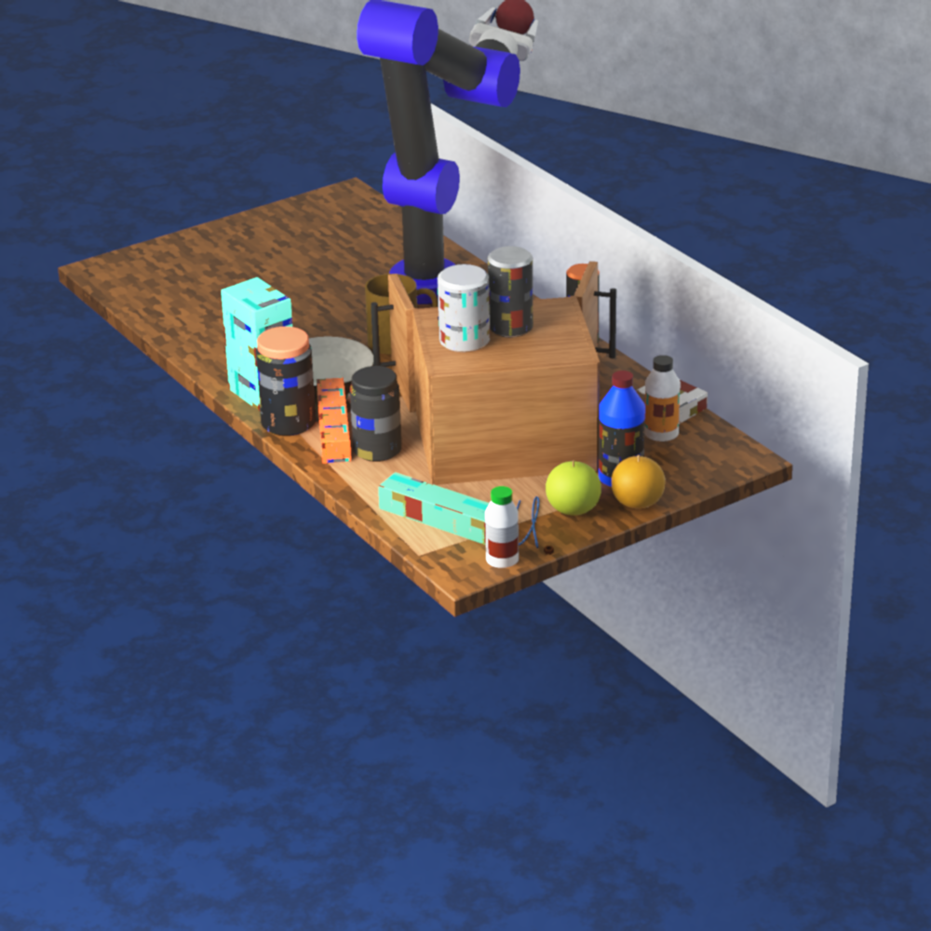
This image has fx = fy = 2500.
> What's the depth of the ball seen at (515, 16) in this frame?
4.27m
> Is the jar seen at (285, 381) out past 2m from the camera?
yep
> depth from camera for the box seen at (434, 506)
3.58m
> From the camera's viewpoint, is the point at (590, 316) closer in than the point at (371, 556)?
yep
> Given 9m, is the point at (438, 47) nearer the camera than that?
yep
